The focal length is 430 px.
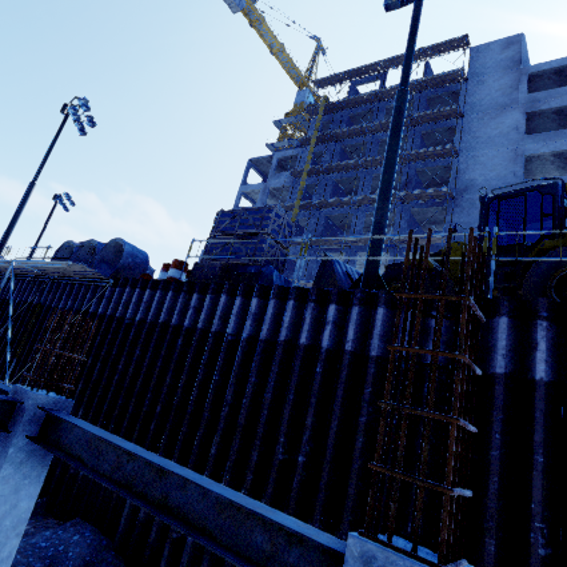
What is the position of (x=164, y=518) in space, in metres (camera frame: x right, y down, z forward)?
(-1.04, 2.01, 3.82)

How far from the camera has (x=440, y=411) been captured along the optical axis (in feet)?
23.6

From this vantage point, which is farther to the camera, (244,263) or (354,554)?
(244,263)

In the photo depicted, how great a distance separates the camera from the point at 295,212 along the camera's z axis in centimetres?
3977

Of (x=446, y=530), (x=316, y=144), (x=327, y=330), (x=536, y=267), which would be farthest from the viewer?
(x=316, y=144)

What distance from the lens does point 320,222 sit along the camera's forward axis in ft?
134

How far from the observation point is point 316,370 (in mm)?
8444

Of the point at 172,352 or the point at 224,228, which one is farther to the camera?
the point at 224,228

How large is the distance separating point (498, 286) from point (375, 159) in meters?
30.4

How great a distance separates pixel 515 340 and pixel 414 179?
107 feet

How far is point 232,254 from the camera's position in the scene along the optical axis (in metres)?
12.2

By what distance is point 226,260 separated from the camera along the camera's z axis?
1217 centimetres

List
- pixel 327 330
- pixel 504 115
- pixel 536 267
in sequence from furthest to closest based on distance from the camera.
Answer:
1. pixel 504 115
2. pixel 536 267
3. pixel 327 330

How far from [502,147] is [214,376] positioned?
3305 cm

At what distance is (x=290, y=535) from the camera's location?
132 inches

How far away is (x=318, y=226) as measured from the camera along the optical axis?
1608 inches

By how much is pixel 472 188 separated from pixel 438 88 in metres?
11.8

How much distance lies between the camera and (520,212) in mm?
12183

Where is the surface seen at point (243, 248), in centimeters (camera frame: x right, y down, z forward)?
(-118, -102, 1202)

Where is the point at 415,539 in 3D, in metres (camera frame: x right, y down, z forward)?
(0.76, 1.50, 2.75)

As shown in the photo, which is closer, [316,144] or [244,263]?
[244,263]

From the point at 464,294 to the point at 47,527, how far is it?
11000mm

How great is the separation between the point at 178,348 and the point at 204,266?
2.80 m
